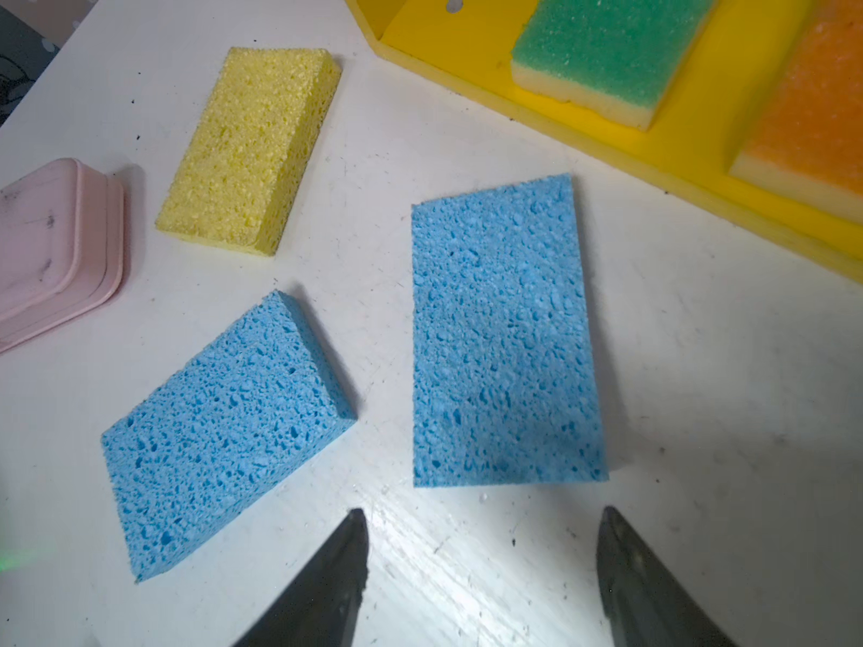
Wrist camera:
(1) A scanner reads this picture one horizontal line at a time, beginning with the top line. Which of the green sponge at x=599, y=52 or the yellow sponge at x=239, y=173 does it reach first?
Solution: the green sponge
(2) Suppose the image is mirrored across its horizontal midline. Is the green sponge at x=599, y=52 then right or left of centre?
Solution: right
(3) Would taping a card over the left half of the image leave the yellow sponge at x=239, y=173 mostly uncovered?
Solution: no
